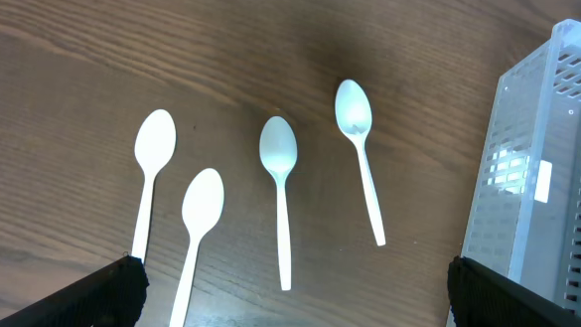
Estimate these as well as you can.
| point (50, 122) camera distance | 31.3 cm |
| point (416, 151) distance to camera | 33.9 cm |
| distance from camera to point (102, 115) | 31.9 cm |
| d(point (222, 175), point (72, 180)) | 14.1 cm |
| range to point (34, 65) | 32.2 cm |
| measured depth of point (425, 209) | 32.9 cm |
| range to point (72, 180) | 30.5 cm |
